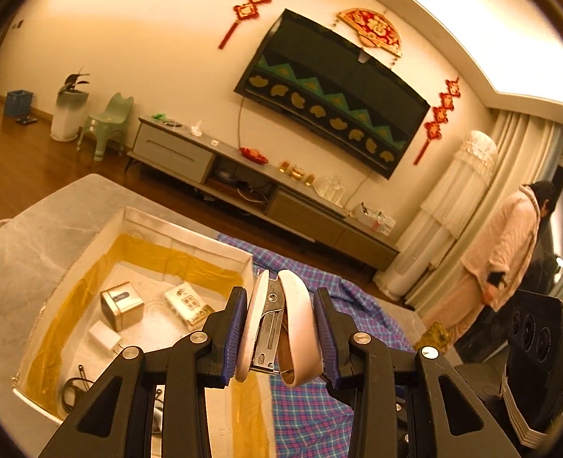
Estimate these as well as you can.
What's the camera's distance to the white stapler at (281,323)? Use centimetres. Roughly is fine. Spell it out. Ten centimetres
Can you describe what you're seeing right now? I'm looking at a tilted view of a living room, with my gripper holding a pale object with a metal part above an open box of small items, a long cabinet and a covered screen behind, and a person standing on the right.
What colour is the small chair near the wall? The small chair is green.
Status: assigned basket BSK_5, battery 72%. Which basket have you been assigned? I've been assigned basket BSK_5.
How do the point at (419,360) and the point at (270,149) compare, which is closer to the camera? The point at (419,360)
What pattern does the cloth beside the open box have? A plaid check
